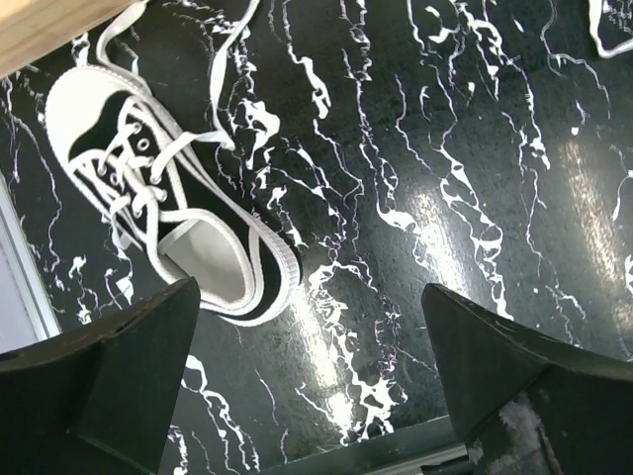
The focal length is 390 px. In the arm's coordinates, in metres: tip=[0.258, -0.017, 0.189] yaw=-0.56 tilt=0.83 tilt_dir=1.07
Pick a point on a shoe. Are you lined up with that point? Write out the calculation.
Shoe: pixel (120, 145)
Spot straight below the gripper: (328, 257)
Error right in the picture ≈ -0.150 m
Error up in the picture ≈ 0.082 m
Picture right, in the arm's axes = (cos(yaw), sin(yaw)) = (cos(-0.56), sin(-0.56)) = (0.847, -0.531)
Picture up, in the arm's axes = (-sin(yaw), cos(yaw)) = (0.531, 0.847)
Move = error right * picture right + error up * picture up = -0.150 * (0.847, -0.531) + 0.082 * (0.531, 0.847) = (-0.084, 0.149) m
Target = tip + move = (0.258, -0.017) + (-0.084, 0.149) = (0.174, 0.132) m
Length of the move = sqrt((-0.084)^2 + 0.149^2) = 0.171 m
Lined up (within 0.02 m)? 0.171 >= 0.02, so no
